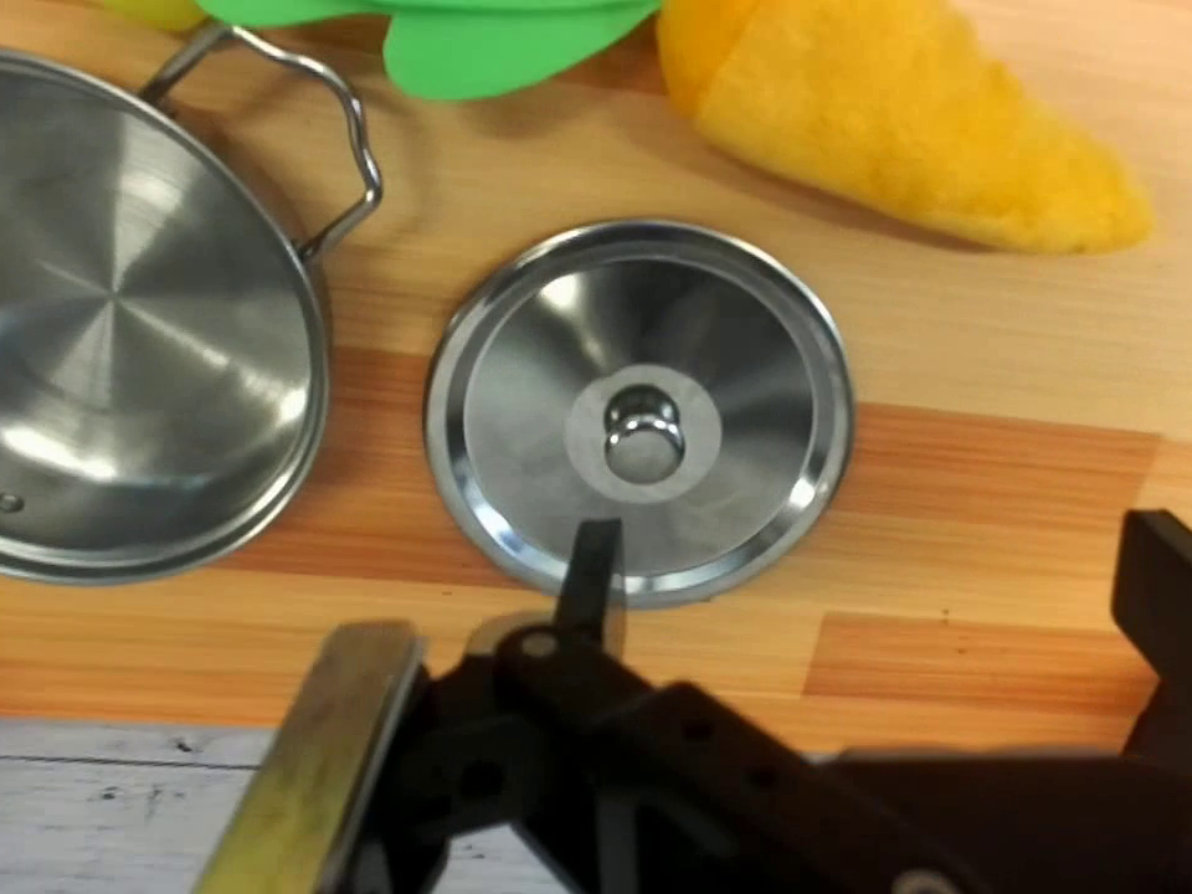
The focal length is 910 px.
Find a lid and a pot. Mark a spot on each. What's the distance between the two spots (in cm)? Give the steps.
Lid: pixel (645, 422), depth ≈ 21.1 cm
Pot: pixel (113, 309), depth ≈ 18.3 cm
Gap across the image ≈ 10.6 cm
Depth gap = 21.1 − 18.3 = 2.8 cm
Total distance = √(gap across the image² + depth gap²) = √(10.6² + 2.8²) = 11.0 cm
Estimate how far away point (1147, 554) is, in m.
0.148
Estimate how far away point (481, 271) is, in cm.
19.4
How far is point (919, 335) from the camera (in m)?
0.211
